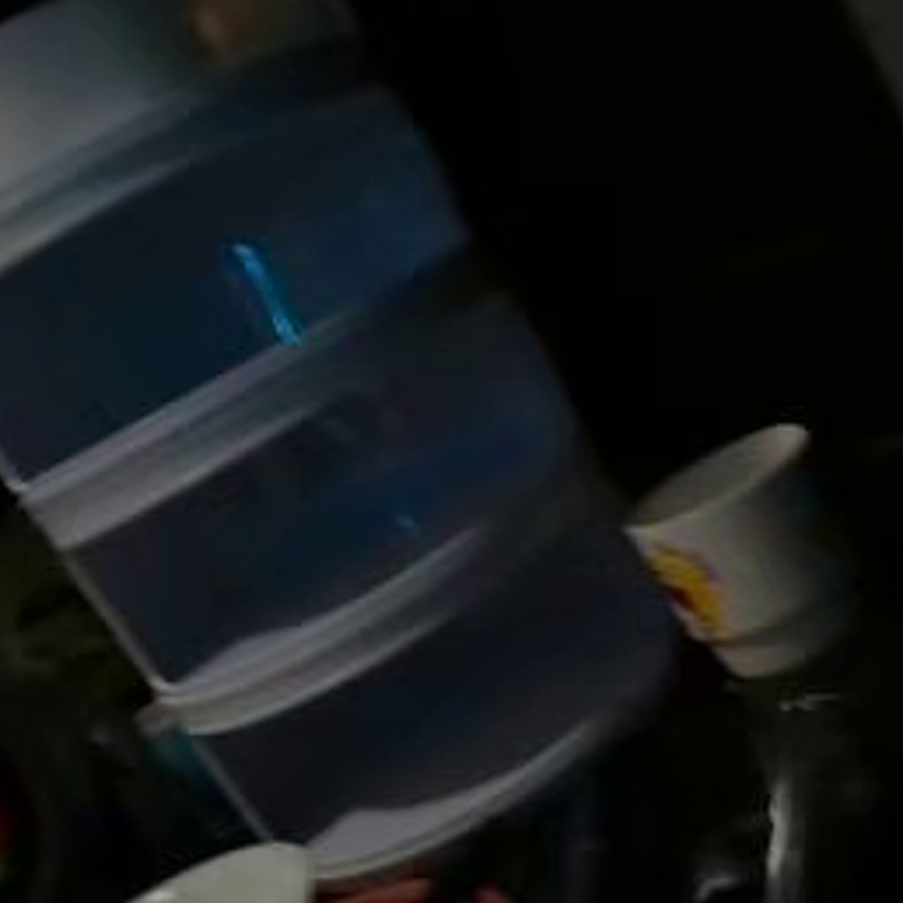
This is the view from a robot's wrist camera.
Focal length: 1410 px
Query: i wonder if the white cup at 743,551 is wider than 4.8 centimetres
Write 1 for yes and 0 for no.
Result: 1
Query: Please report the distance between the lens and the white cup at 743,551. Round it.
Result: Around 0.58 metres.
